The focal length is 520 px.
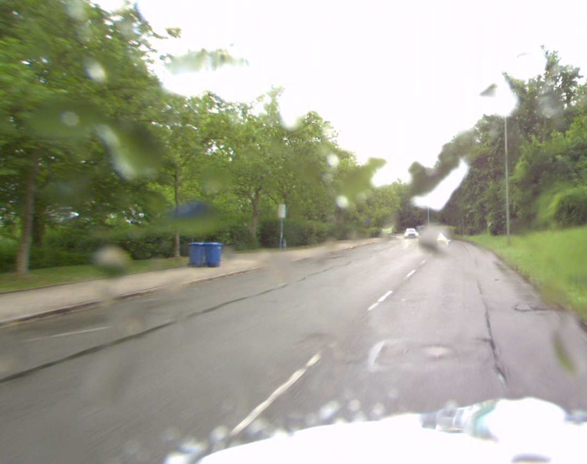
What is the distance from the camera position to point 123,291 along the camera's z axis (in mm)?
16672

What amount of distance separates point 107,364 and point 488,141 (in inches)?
2334

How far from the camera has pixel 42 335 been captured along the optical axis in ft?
33.5

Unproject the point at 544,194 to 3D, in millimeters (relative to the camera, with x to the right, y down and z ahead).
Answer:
(18679, -2798, 35675)

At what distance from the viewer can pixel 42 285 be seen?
18.3m

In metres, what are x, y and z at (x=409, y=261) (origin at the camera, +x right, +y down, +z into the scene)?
(5.12, 1.31, 22.55)

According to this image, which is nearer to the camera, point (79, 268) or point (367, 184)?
point (79, 268)

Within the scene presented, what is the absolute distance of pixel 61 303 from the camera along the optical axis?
1460 centimetres

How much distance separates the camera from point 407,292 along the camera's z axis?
39.3 ft

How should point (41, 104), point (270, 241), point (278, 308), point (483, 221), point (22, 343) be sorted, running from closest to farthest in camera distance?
point (22, 343) → point (278, 308) → point (41, 104) → point (270, 241) → point (483, 221)

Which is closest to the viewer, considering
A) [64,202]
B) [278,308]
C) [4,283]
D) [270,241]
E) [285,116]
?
[278,308]

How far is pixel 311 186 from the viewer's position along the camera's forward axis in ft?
161

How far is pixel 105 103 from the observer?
56.9ft

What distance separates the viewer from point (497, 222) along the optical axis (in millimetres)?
45548

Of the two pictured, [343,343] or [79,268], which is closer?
[343,343]

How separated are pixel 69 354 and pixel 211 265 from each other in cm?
1695

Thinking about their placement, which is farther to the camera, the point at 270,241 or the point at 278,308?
the point at 270,241

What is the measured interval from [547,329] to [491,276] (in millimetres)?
8542

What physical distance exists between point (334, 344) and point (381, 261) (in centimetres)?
1744

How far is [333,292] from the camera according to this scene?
41.9 feet

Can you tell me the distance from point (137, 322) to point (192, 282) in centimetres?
858

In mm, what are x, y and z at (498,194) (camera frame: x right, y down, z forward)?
(18821, -3463, 45119)

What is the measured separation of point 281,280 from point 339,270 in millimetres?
3251
